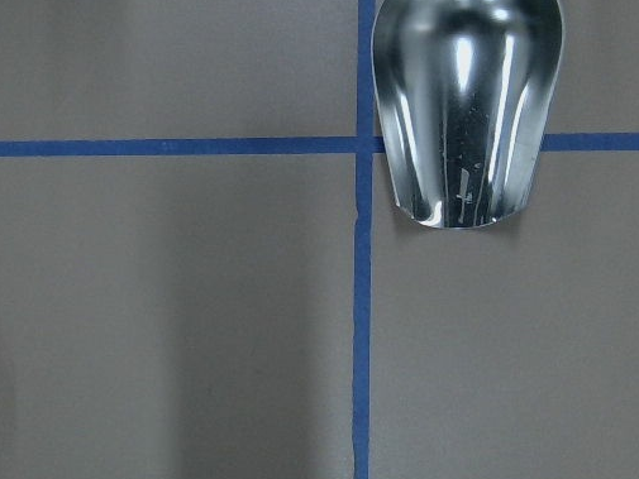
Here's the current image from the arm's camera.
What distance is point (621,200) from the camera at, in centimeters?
About 33.4cm from the camera.
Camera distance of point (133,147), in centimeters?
Close to 36.2cm.
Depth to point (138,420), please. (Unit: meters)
0.365m, roughly.
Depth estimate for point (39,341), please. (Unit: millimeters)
Close to 370mm.
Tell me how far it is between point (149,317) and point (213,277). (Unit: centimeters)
I'd say 4.8cm.
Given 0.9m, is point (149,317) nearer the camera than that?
Yes
